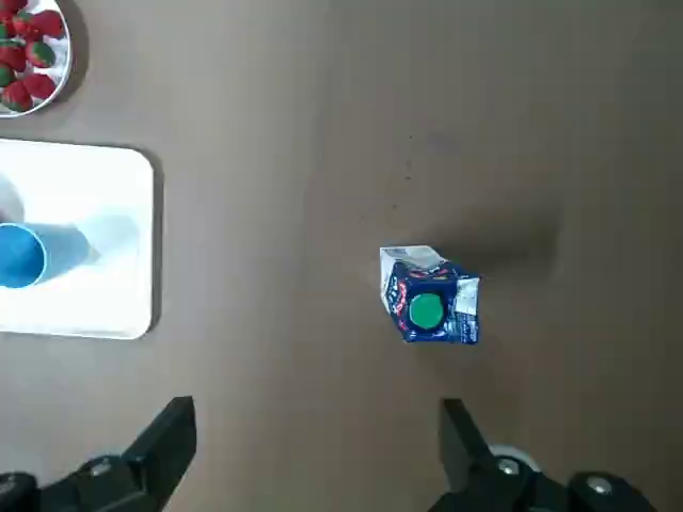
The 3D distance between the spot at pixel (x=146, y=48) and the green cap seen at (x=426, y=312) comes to 0.494 m.
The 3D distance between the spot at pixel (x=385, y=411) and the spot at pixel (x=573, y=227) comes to 0.384 m.
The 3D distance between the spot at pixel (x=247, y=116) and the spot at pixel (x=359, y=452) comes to 0.518 m.
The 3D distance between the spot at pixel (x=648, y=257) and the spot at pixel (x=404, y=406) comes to 0.419 m.
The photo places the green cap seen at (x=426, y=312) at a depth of 0.405 m.
